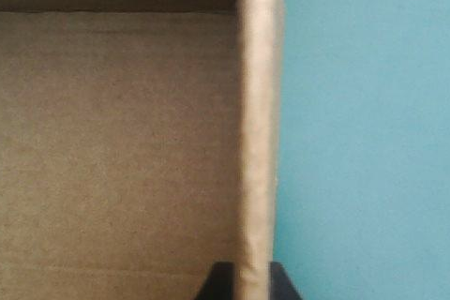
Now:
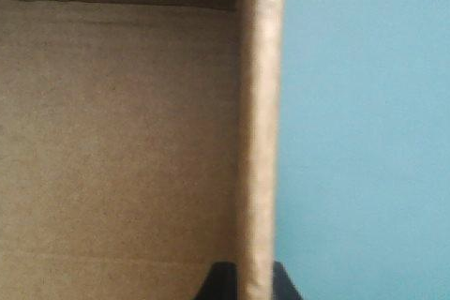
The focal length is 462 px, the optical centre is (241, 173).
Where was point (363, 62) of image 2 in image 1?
out of view
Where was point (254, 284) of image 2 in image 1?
moved
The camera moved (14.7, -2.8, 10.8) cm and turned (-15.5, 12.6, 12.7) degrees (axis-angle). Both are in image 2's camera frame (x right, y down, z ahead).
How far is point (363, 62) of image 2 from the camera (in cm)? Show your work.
In image 1: out of view, so can't triangulate
Depth ≈ 22.6 cm
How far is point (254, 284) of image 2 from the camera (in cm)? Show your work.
In image 1: it moved, so can't triangulate
Depth ≈ 7.6 cm
